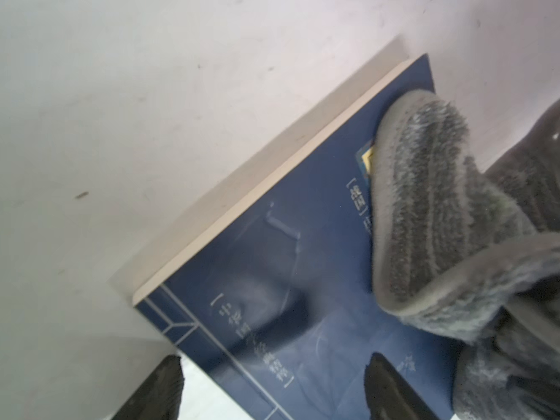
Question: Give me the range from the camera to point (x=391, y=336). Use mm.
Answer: Approx. 149 millimetres.

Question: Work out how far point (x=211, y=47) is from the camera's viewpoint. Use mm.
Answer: Approx. 82 millimetres.

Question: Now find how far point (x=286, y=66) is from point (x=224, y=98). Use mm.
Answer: Approx. 24 millimetres.

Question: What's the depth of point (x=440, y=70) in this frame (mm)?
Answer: Approx. 127 millimetres.

